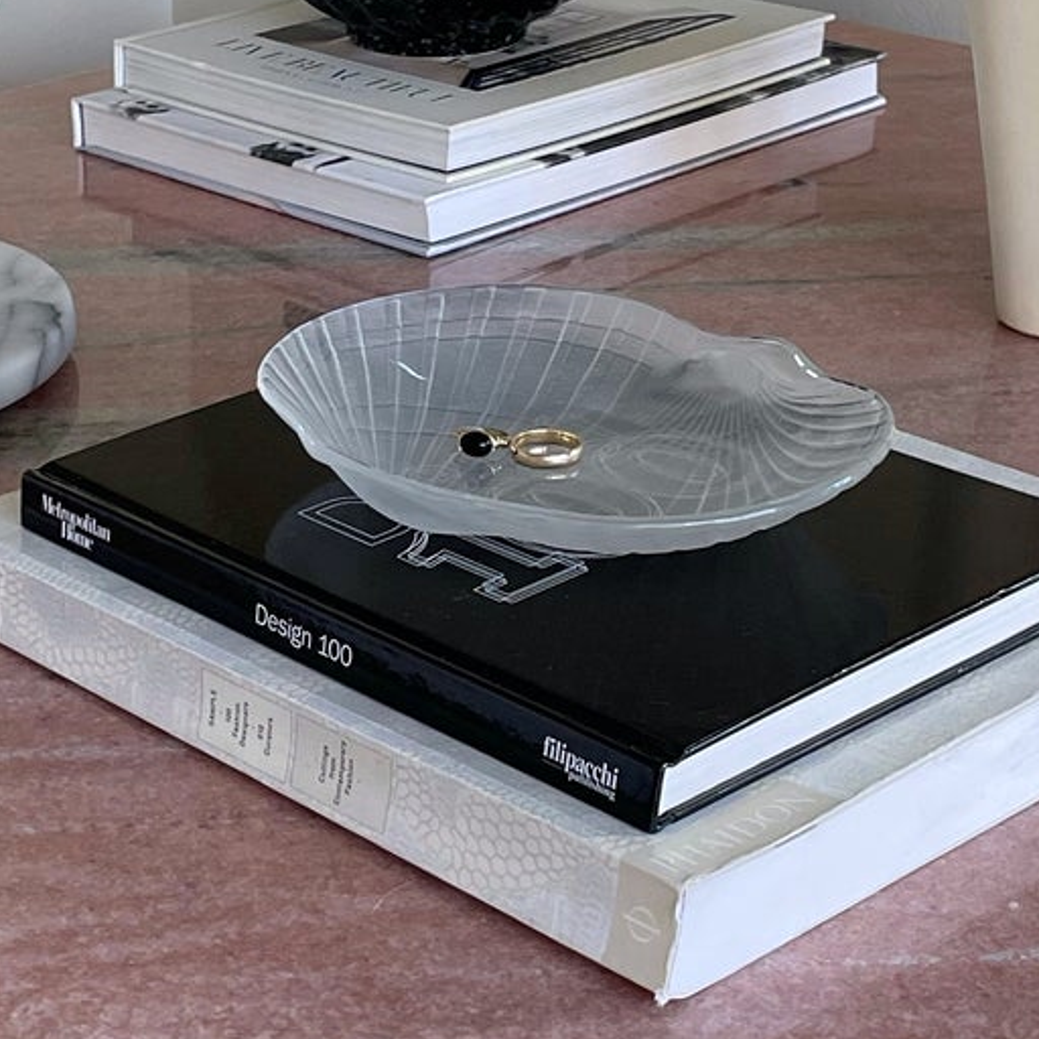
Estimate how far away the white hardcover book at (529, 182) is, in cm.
130.5
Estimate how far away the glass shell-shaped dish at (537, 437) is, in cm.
86.5
